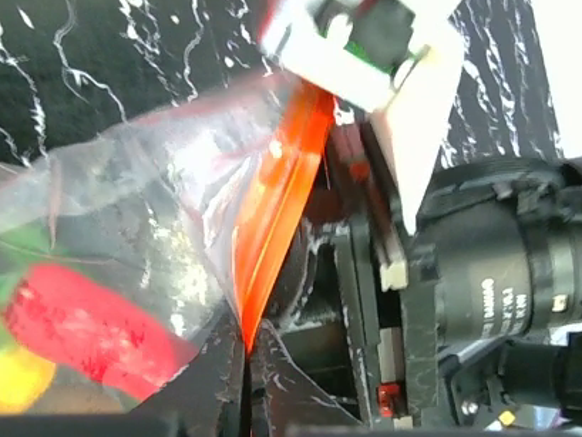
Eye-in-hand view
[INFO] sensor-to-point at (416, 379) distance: 18cm.
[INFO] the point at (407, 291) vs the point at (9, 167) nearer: The point at (407, 291).
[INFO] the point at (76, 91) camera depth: 34cm.
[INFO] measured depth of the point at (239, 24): 43cm.
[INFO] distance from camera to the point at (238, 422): 8cm.
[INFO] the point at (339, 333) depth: 18cm.
